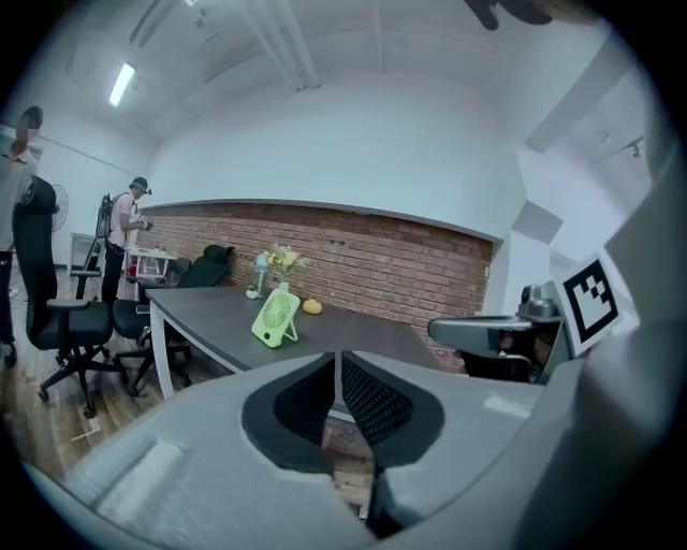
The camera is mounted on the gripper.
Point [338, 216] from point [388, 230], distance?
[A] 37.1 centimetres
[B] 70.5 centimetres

[A] 37.1 centimetres

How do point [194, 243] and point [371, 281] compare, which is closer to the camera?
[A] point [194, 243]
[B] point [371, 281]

[B] point [371, 281]

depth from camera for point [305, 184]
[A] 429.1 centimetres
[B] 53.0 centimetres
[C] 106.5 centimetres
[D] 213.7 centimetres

[C] 106.5 centimetres

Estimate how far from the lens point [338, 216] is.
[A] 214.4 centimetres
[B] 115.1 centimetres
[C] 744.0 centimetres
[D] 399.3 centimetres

[B] 115.1 centimetres

